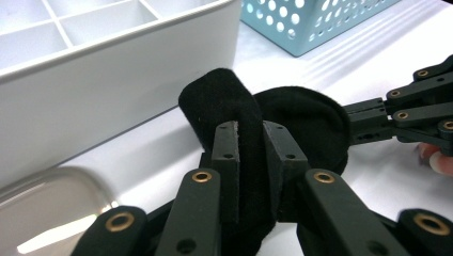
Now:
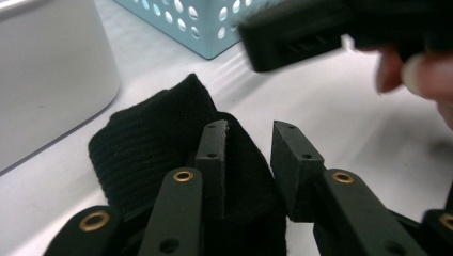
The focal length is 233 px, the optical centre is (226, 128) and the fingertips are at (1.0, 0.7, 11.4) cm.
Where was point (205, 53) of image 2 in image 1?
[295, 52]
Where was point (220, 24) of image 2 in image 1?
[314, 29]
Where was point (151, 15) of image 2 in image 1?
[252, 17]
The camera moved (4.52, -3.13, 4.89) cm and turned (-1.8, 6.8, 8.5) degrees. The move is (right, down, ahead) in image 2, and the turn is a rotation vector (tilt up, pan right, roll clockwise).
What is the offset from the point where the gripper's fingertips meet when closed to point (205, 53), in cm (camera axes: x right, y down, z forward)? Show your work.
Same point in image 1: (295, 52)
Lens distortion: small
Without the rotation = (295, 52) rotated by (1.8, -6.8, -8.5) degrees = (254, 39)
Shift in x = 254 - 205 = 49 px
Pixels from centre = 254 - 226 = 28 px
Depth = (focal length * move right - pixels from centre * move ahead) / shift = (233 * 4.52 - 28 * 4.89) / 49 = (1053.16 - 136.92) / 49 = 916.24 / 49 = 18.7 cm
Right of the camera = (x - centre x) * depth / focal length = (205 - 226) * 18.7 / 233 = -1.7 cm
Down from the camera = (y - centre y) * depth / focal length = (53 - 128) * 18.7 / 233 = -6.0 cm
From the fingertips = (right, down, depth) - fingertips = (-1.7, -6.0, 18.7) - (1.0, 0.7, 11.4) = (-2.7, -6.7, 7.3) cm
Between the fingers? no
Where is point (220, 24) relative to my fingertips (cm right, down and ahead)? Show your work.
Same point in image 1: (314, 29)
Lens distortion: small
Without the rotation = (314, 29) rotated by (1.8, -6.8, -8.5) degrees = (269, 14)
Shift in x = 269 - 220 = 49 px
Pixels from centre = 269 - 226 = 43 px
Depth = (focal length * move right - pixels from centre * move ahead) / shift = (233 * 4.52 - 43 * 4.89) / 49 = (1053.16 - 210.27) / 49 = 842.89 / 49 = 17.2 cm
Right of the camera = (x - centre x) * depth / focal length = (220 - 226) * 17.2 / 233 = -0.4 cm
Down from the camera = (y - centre y) * depth / focal length = (24 - 128) * 17.2 / 233 = -7.7 cm
From the fingertips = (right, down, depth) - fingertips = (-0.4, -7.7, 17.2) - (1.0, 0.7, 11.4) = (-1.4, -8.4, 5.8) cm
Between the fingers? no
